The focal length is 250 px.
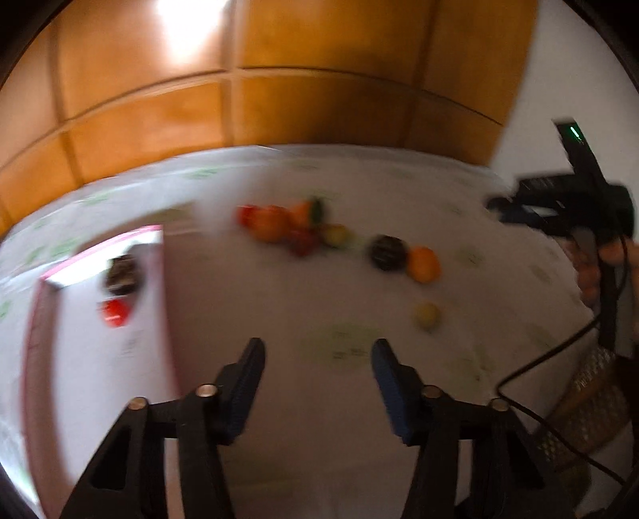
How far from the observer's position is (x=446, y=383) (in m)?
0.178

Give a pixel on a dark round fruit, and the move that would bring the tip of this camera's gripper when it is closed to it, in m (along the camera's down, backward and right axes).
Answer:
(386, 252), offset (-0.061, -0.112, 0.071)

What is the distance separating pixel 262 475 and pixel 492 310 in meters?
0.286

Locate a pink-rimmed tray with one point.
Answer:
(96,359)

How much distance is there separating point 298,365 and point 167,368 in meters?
0.103

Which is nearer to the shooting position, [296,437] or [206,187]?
[296,437]

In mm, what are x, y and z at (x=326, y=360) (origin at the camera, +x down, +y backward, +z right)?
(64, -183, 7)

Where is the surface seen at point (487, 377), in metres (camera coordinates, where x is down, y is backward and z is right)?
(0.097, -0.182, 0.165)

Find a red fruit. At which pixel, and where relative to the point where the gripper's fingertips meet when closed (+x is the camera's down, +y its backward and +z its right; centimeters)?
(116,312), offset (-0.6, -2.2, -16.8)

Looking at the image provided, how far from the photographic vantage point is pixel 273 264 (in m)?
0.237

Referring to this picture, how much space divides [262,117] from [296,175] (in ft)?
0.556

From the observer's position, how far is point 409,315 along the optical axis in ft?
0.725

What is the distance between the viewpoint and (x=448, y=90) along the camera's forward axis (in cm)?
38.8

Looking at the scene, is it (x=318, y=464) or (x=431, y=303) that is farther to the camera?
(x=431, y=303)

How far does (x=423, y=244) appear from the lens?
29.3 centimetres

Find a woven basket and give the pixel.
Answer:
(587,407)

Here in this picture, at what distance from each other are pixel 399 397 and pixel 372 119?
535mm

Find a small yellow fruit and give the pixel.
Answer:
(426, 315)

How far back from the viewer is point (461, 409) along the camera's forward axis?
2.51 inches

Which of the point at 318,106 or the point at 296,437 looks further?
the point at 318,106

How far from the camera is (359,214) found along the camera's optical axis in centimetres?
31.2

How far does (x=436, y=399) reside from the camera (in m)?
0.070
